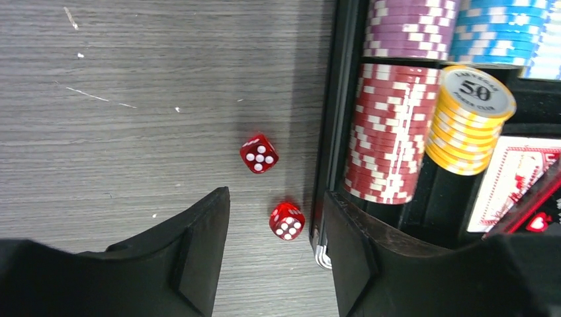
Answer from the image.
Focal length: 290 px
What's the approach distance from the fingertips to the red die at x=260, y=156? In cm, please. A rough figure will do. Answer in JSON.
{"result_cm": 3}
How far does the red die at x=260, y=156 sit to either side of the jaws? In cm, please. A rough figure will do. Answer in JSON. Positive means right.
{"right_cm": -1}
